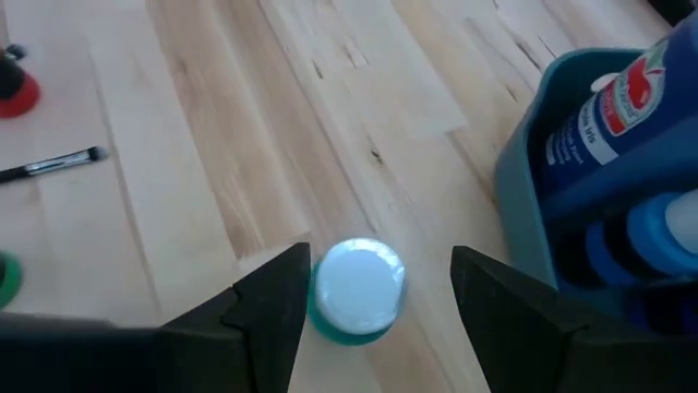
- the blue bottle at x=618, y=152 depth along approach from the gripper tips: 5.3 centimeters
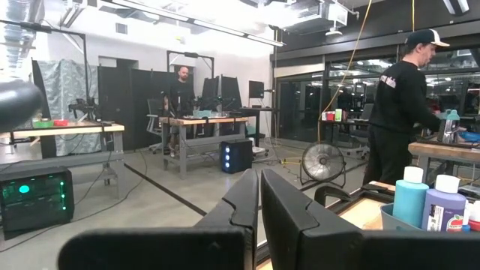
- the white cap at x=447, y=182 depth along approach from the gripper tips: 25.3 centimeters
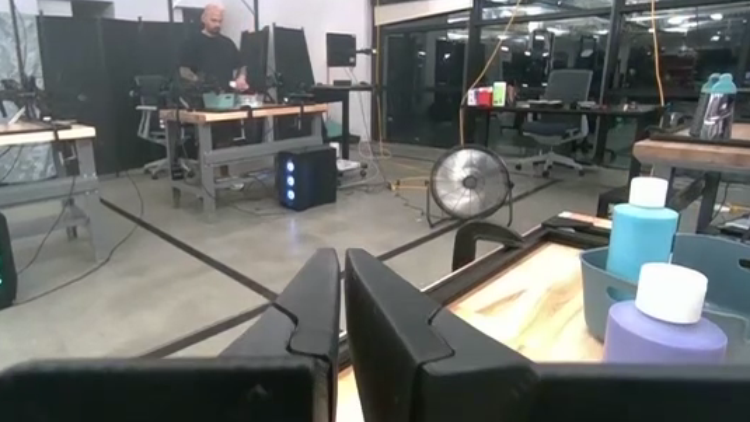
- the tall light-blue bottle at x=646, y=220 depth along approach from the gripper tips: 28.2 centimeters
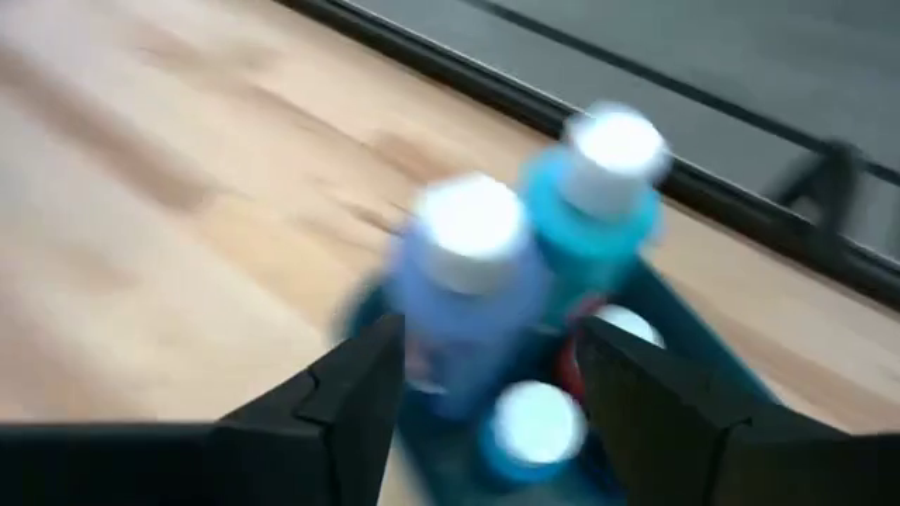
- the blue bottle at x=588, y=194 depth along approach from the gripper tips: 4.0 centimeters
